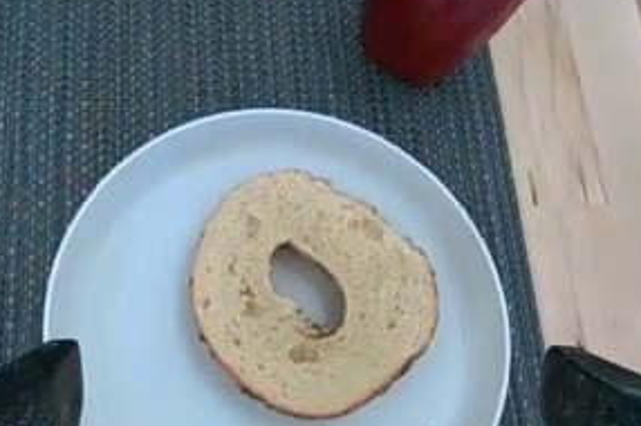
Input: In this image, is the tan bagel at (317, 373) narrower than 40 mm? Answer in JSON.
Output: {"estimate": false}
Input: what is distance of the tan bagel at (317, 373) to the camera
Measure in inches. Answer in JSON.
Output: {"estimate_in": 11.3}
